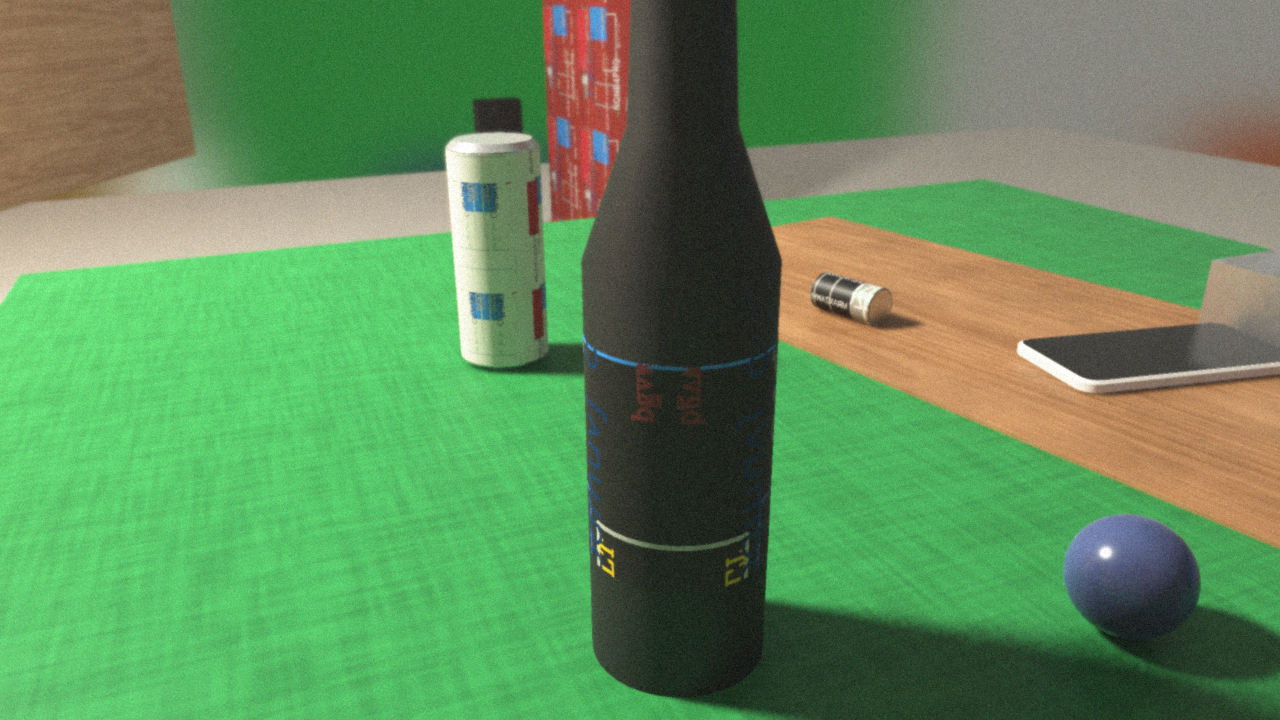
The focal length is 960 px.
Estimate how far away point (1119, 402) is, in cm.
52.0
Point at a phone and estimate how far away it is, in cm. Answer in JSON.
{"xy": [1152, 357], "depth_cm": 55.9}
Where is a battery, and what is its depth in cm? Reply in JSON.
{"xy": [851, 298], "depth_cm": 63.6}
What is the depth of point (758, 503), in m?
0.297
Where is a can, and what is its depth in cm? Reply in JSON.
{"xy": [498, 249], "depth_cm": 54.2}
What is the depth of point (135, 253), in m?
3.435
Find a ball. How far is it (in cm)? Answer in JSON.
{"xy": [1132, 577], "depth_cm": 31.5}
